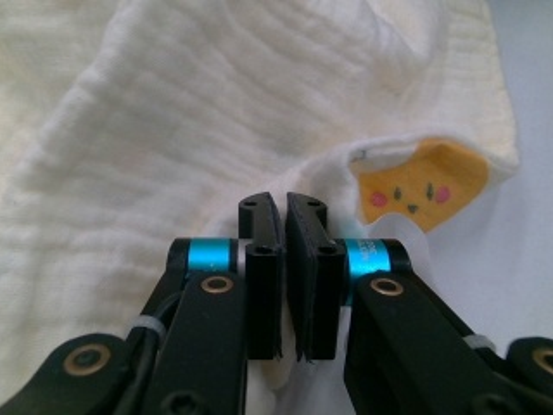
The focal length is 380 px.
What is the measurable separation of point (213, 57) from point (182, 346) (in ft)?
0.297

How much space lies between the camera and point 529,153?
0.150m

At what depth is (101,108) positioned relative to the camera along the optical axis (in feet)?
0.307

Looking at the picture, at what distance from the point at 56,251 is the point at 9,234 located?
0.037 feet

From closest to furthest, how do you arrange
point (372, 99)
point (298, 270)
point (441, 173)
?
1. point (298, 270)
2. point (441, 173)
3. point (372, 99)

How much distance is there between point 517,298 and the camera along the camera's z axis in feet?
0.410

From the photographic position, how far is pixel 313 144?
5.06 inches

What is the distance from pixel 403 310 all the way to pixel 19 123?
0.124 meters

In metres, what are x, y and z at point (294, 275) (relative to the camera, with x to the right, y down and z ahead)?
(0.004, 0.015, 0.086)

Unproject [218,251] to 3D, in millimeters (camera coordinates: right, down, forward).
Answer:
(-12, 9, 79)

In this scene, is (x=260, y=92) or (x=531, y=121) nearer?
(x=260, y=92)

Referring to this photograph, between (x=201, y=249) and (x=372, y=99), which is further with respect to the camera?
(x=372, y=99)

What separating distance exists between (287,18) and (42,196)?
3.84 inches

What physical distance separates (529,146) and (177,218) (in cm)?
13.6

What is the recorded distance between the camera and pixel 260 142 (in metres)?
0.121

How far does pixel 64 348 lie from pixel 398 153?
0.308ft

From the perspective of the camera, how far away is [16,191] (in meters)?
0.086

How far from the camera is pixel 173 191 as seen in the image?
103 mm

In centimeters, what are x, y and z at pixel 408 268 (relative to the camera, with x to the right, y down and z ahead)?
(2.7, 1.3, 8.0)

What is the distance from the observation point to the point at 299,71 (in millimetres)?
131

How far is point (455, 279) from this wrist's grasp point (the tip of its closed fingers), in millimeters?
60

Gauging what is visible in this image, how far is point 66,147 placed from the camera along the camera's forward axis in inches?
3.56

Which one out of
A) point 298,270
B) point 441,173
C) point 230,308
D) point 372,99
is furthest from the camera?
point 372,99

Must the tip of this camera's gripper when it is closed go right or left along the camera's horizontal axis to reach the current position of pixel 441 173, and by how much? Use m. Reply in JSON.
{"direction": "right", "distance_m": 0.050}

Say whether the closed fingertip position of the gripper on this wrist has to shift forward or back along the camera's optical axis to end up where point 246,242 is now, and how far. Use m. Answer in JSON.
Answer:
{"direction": "back", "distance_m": 0.033}

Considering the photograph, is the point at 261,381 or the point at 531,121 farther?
the point at 531,121

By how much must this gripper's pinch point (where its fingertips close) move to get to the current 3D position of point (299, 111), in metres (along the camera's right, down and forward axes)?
(0.009, -0.040, 0.015)
